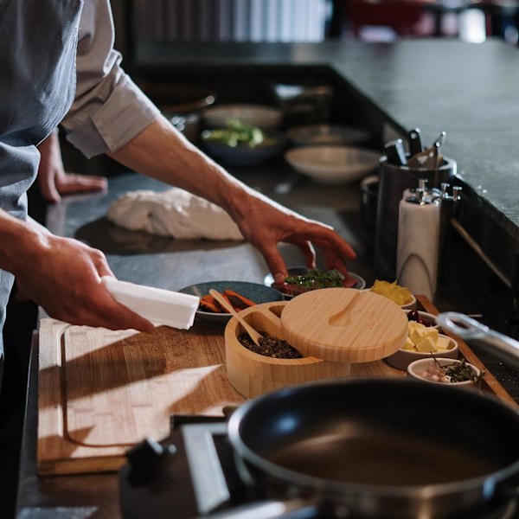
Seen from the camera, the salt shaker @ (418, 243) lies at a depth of 200 centimetres.
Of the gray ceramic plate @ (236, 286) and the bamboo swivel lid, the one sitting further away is the gray ceramic plate.
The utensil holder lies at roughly 208 centimetres from the camera.
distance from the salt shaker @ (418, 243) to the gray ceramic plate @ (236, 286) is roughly 27 centimetres
